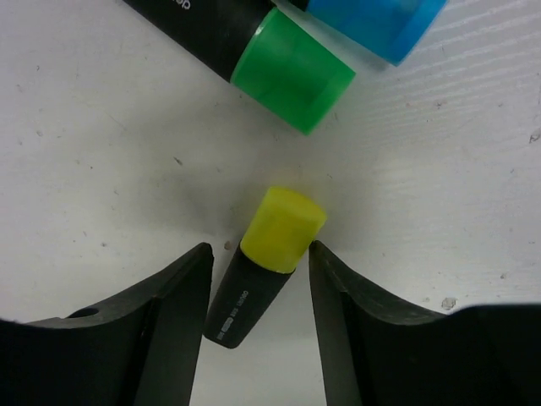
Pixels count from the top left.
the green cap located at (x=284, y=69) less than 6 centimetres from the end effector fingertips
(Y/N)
N
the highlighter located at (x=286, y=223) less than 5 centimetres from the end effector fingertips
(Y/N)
Y
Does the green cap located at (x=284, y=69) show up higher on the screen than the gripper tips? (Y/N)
Y
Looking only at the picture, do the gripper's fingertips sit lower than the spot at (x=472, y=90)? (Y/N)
Y
